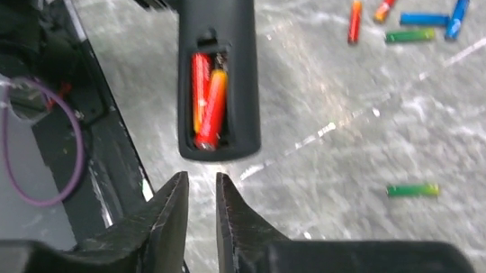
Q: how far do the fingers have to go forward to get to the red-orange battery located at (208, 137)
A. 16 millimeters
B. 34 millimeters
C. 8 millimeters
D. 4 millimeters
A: B.
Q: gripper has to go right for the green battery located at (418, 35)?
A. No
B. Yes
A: B.
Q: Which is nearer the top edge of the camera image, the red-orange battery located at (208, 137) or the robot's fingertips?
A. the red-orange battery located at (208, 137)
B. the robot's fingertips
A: A.
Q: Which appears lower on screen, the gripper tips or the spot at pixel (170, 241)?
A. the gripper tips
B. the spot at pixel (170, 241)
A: B.
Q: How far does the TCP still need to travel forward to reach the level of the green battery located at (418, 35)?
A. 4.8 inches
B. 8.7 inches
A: B.
